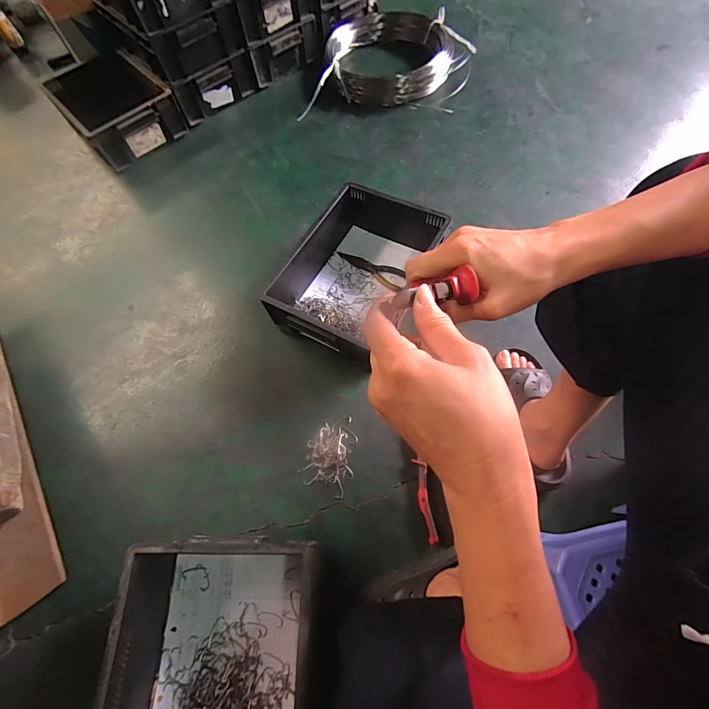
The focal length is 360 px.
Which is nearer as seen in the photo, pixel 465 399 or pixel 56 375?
pixel 465 399

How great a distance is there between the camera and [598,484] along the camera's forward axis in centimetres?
59.1

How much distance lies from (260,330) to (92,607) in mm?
530

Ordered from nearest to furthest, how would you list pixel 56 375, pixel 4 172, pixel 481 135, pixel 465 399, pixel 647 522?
pixel 465 399
pixel 647 522
pixel 56 375
pixel 481 135
pixel 4 172

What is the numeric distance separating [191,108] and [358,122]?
0.480 metres

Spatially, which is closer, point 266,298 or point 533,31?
point 266,298

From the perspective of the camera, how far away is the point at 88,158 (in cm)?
104.4

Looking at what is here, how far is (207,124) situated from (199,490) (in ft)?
3.402

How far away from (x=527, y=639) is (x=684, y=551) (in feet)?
0.818

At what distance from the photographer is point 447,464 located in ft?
0.613

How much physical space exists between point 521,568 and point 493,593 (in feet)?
0.064

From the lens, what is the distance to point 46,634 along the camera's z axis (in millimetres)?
556

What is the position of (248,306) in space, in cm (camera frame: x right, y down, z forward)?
(-23.3, -10.6, 78.7)

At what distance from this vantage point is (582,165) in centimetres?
90.5

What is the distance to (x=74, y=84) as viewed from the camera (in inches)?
41.36

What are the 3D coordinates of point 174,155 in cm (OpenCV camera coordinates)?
(-51.7, -57.1, 103.1)

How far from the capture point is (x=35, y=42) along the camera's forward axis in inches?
52.77

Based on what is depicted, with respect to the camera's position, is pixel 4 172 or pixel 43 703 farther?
pixel 4 172

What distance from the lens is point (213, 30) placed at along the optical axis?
0.944m

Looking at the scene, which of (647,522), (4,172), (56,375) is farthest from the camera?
(4,172)

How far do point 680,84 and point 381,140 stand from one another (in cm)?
85.1

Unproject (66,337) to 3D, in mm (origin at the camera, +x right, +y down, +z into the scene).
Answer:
(-636, -38, 794)

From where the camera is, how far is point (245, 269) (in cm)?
83.1
